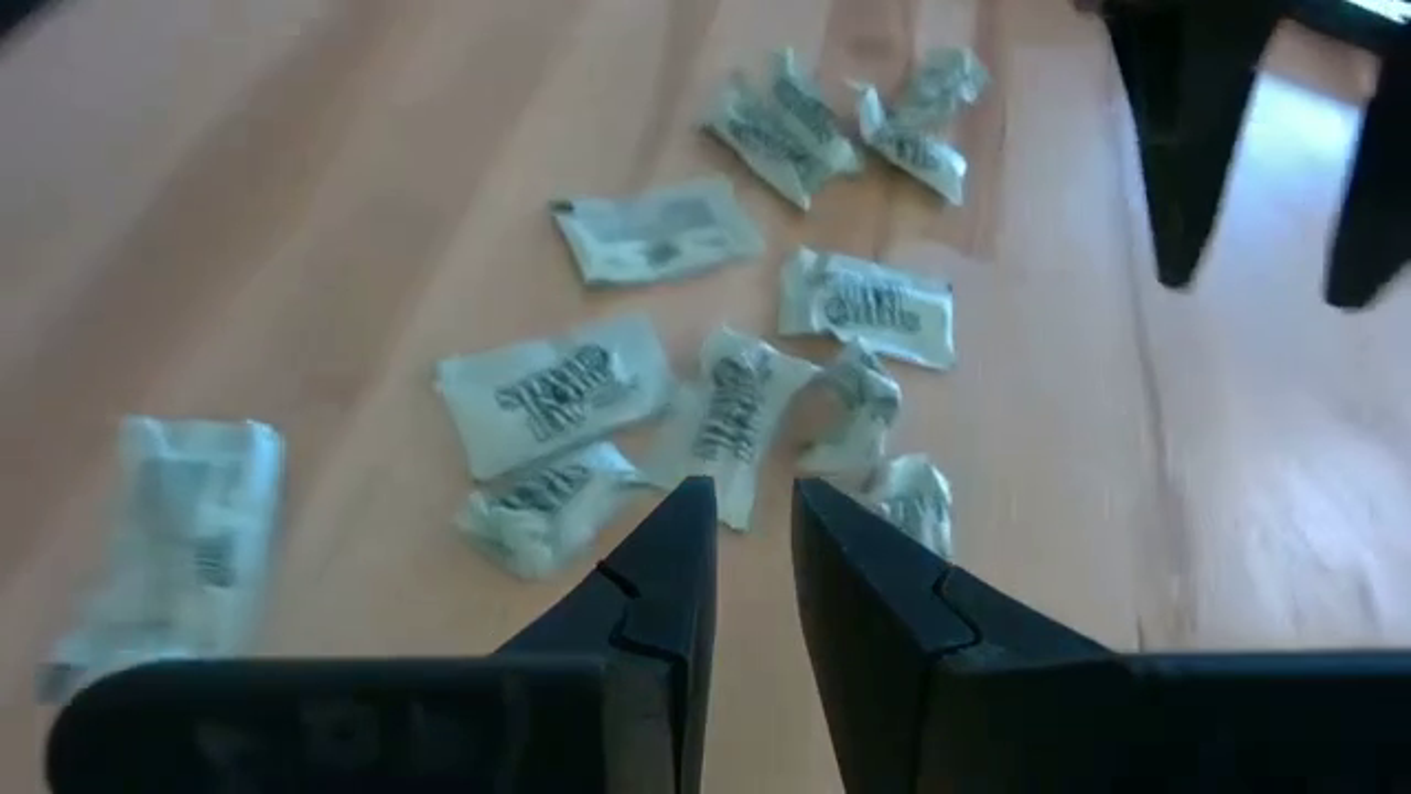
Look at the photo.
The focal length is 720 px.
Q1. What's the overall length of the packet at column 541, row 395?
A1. 60mm

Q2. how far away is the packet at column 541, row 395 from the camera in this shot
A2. 191mm

